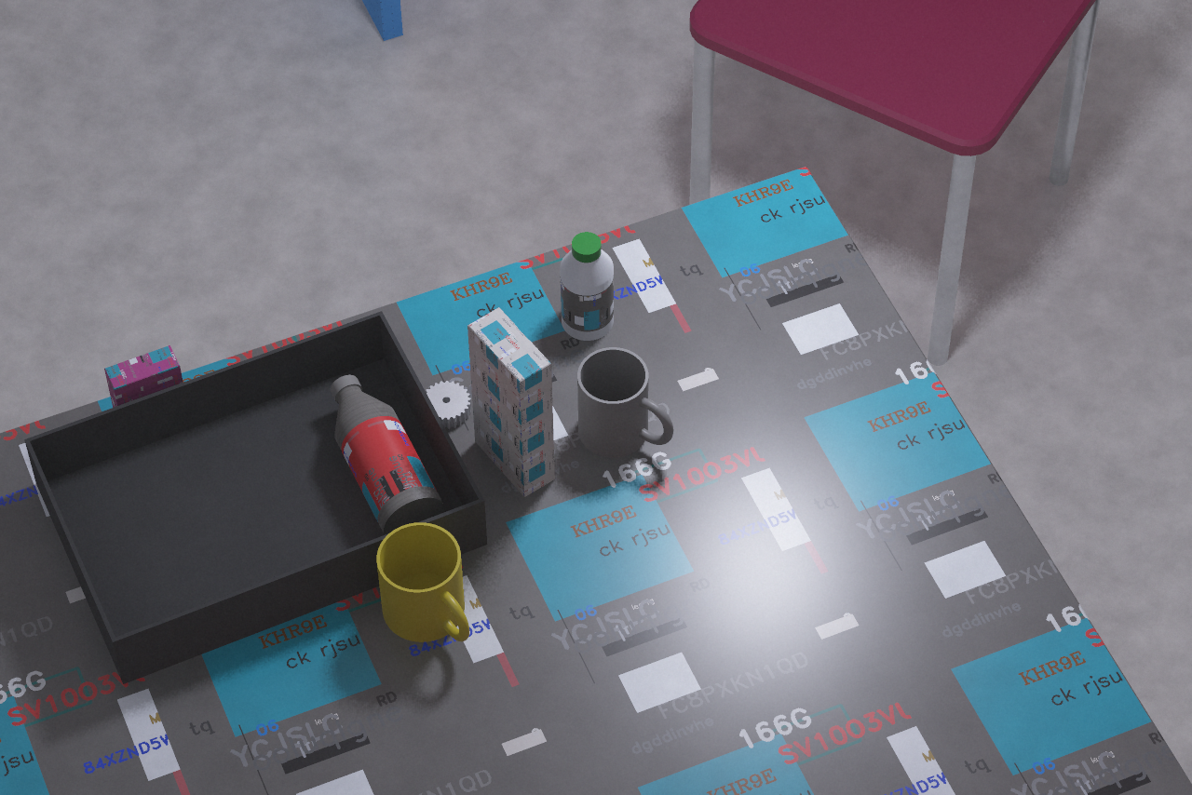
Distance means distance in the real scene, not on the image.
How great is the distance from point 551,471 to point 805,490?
0.832 ft

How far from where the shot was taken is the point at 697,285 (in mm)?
3193

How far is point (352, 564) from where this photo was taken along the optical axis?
291.9cm

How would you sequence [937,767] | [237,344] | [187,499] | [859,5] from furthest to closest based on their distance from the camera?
[237,344]
[859,5]
[187,499]
[937,767]

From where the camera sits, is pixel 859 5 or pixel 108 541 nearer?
pixel 108 541

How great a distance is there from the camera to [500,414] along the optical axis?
2967mm

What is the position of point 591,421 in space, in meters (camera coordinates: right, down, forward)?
(-0.004, 0.024, 3.021)

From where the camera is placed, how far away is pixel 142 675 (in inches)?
114.34

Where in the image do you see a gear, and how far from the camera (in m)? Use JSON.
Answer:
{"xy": [450, 403], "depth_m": 3.080}

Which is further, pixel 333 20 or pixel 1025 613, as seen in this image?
pixel 333 20

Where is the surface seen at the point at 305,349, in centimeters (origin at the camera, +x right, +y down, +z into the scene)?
(-29.3, -4.8, 306.5)

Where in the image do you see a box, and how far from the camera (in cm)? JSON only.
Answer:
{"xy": [511, 401], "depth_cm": 292.2}

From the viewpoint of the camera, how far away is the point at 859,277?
10.489 ft

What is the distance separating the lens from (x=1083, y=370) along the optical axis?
13.662ft

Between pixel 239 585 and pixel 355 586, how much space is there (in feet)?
0.378

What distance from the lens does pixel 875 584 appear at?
116.72 inches

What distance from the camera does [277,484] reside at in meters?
3.038

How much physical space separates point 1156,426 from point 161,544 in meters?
1.628

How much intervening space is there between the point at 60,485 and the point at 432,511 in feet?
1.256
